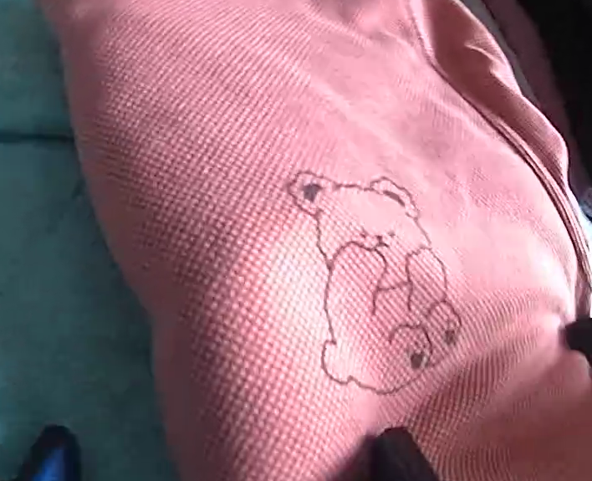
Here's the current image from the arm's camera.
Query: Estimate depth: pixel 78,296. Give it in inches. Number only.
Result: 4.9
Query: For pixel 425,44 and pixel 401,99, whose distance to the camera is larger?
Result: pixel 425,44
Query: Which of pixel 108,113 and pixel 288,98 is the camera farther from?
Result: pixel 288,98
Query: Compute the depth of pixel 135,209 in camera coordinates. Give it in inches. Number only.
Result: 4.3
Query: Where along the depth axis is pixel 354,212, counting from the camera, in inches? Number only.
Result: 5.0
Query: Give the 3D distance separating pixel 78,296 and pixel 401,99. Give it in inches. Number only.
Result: 4.8
